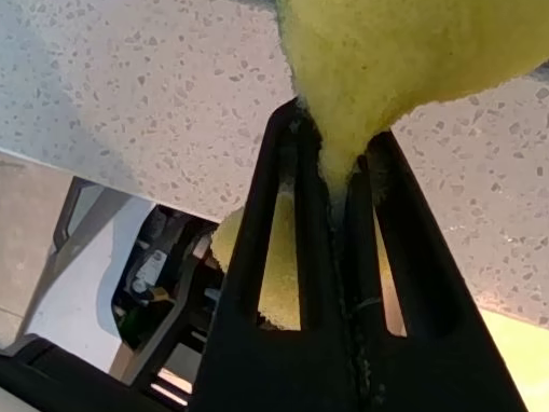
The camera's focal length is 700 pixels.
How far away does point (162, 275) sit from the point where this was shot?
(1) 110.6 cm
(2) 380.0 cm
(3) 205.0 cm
(1)
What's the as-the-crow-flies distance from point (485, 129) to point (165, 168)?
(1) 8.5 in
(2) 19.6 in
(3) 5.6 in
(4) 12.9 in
(3)
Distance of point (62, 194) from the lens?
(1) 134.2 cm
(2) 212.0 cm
(1)
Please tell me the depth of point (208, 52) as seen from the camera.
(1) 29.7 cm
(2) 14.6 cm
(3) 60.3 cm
(1)
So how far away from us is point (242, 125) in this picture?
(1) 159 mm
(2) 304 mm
(2)
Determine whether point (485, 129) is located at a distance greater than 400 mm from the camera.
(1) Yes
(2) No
(2)
